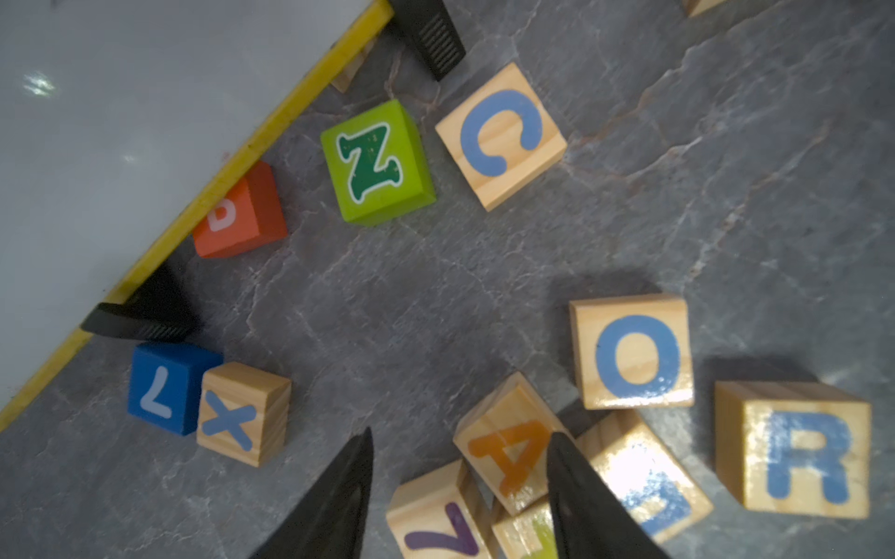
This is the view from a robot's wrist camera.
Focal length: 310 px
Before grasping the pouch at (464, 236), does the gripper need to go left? pouch not found
